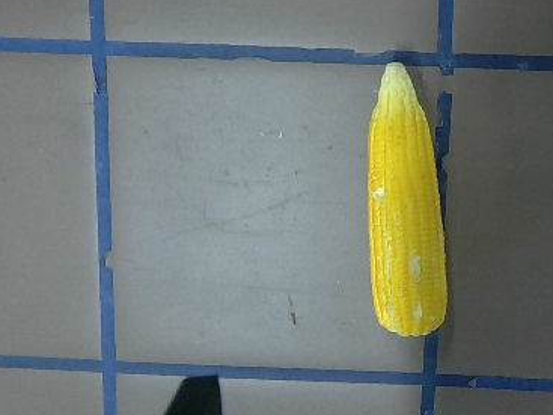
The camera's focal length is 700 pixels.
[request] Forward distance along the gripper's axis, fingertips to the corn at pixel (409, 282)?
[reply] about 28.9 cm
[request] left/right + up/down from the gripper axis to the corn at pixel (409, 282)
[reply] 1.0 cm to the right, then 6.8 cm down
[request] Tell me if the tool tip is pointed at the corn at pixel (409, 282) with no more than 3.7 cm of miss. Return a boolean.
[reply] false
